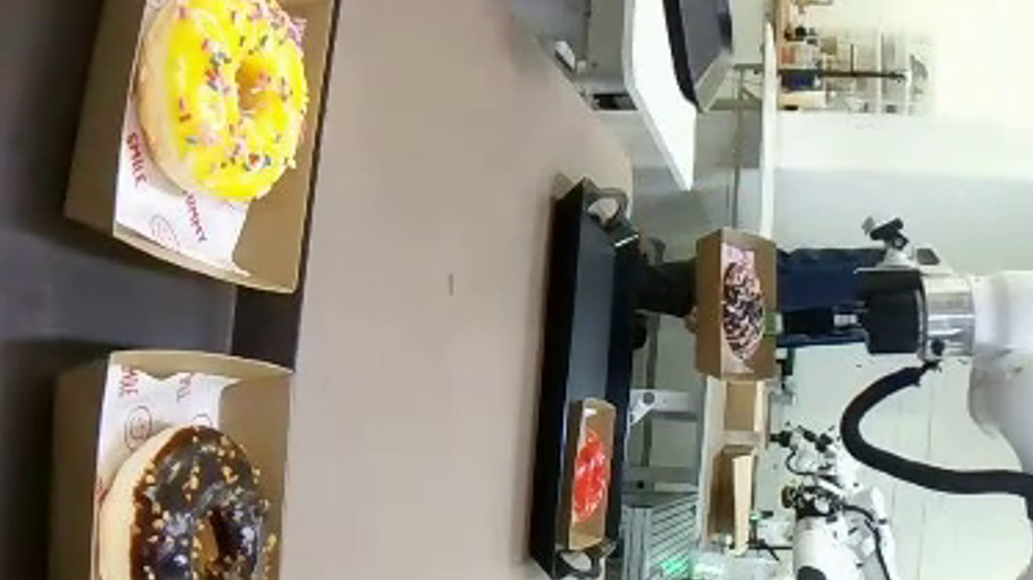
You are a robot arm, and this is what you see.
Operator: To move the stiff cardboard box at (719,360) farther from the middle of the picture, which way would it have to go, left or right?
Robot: right
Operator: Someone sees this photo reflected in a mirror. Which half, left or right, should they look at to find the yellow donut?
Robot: right
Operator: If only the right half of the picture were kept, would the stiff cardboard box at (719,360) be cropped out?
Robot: no
